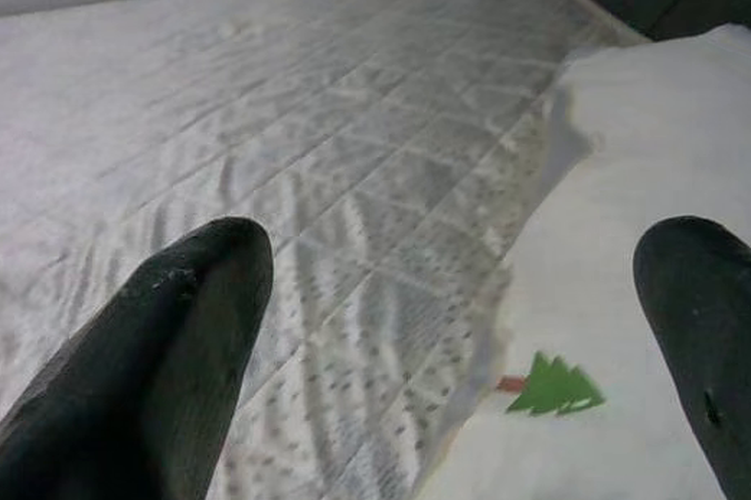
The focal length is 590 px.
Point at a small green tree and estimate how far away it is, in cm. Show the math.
Position in the image: (551, 386)
Edge pixels: (498, 384), (596, 384)
Span in pixels = 596 - 498 = 98 px
Physical span: about 5.3 cm
Depth = focal length * physical span / span in pixels = 590 * 5.3 / 98 = 31.9 cm
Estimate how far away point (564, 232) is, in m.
0.39
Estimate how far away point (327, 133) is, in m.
0.74
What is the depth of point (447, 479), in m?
0.30
